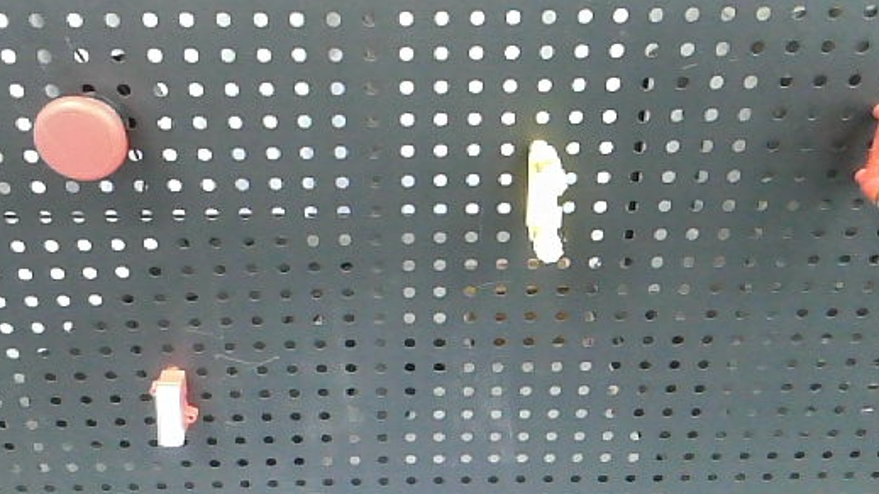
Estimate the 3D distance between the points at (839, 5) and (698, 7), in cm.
6.2
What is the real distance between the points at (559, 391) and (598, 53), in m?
0.186
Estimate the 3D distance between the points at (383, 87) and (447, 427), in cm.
19.9
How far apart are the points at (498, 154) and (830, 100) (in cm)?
15.7
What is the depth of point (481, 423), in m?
0.465
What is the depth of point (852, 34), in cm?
37.5
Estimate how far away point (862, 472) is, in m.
0.490
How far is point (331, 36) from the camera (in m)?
0.367
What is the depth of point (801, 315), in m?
0.442
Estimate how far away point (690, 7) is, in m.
0.369
